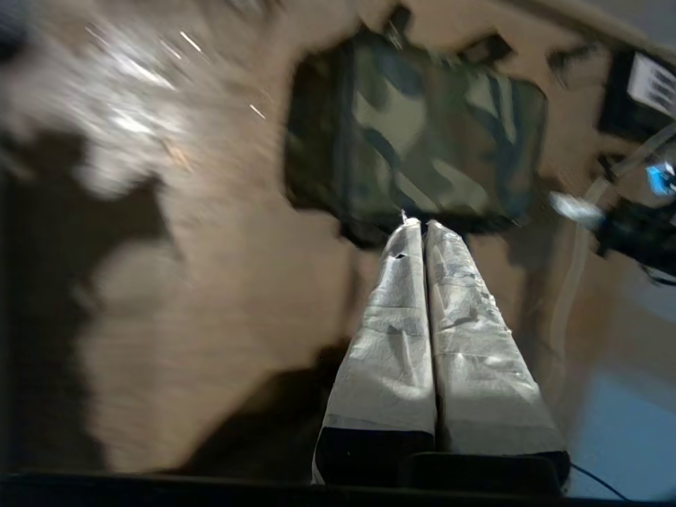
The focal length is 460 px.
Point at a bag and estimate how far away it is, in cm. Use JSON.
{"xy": [417, 127], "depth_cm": 54.9}
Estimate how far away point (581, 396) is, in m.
1.160
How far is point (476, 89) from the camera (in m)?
0.579
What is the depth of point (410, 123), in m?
0.543
